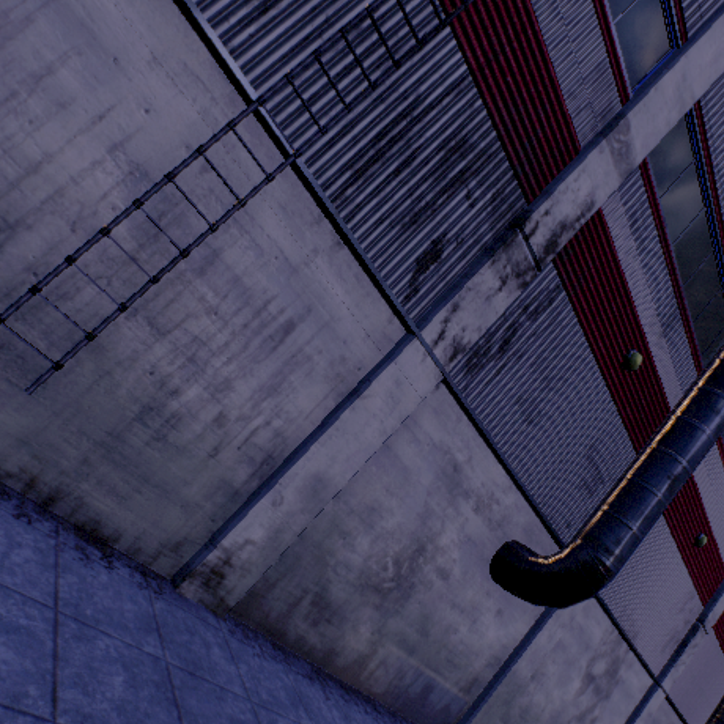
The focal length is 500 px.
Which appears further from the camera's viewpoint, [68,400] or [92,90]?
[68,400]

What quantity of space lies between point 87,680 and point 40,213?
4.39 m

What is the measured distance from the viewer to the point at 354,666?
8761 millimetres

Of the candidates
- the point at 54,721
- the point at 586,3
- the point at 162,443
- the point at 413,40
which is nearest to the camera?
the point at 54,721

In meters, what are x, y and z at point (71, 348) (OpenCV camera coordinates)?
(-3.17, -0.12, 5.72)

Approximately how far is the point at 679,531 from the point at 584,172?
435 inches

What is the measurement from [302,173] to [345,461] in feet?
13.0

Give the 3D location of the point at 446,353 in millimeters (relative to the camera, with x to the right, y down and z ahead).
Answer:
(1359, -117, 8002)

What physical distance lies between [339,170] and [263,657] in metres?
6.75

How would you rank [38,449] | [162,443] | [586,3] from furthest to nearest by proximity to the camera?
[586,3] → [162,443] → [38,449]

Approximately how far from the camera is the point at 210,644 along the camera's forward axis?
601cm

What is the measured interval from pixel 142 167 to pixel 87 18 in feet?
4.38

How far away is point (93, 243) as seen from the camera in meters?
5.38

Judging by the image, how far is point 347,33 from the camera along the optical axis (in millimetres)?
6498

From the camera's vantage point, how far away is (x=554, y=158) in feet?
28.0

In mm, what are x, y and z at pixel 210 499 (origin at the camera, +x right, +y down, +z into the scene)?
(-2049, 1889, 6822)

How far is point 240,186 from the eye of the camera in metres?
6.24

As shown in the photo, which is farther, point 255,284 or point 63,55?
point 255,284

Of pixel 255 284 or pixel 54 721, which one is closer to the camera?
pixel 54 721

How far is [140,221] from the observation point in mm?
5814

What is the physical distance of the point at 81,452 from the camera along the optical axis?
596 centimetres

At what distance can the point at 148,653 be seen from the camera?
191 inches

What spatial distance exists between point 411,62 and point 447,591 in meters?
8.91
